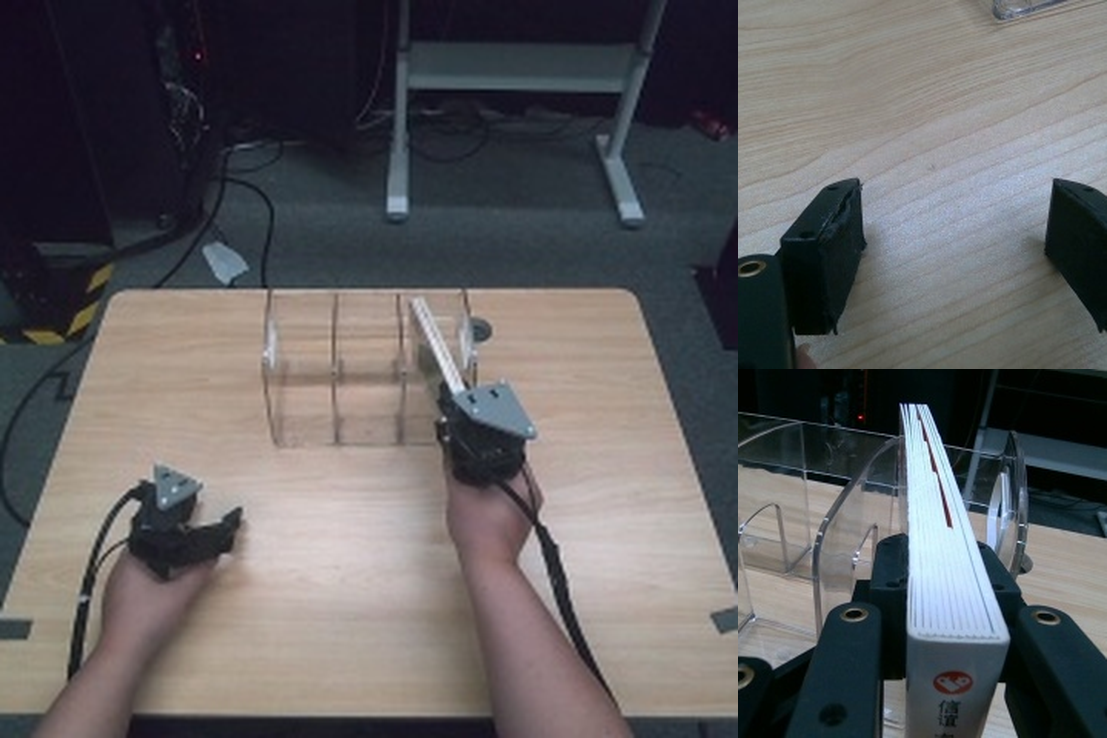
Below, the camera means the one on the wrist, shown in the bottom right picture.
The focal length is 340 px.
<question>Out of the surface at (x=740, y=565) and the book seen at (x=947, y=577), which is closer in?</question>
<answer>book seen at (x=947, y=577)</answer>
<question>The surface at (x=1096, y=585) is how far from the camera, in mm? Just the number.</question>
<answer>334</answer>
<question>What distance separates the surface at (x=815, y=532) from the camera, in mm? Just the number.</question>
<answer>348</answer>
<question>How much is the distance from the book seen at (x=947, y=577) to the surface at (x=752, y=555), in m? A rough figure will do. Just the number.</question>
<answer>0.28</answer>
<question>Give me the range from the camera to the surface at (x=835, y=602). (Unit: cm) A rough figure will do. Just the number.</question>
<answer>18</answer>
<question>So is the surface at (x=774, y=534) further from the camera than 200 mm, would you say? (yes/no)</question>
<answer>yes</answer>
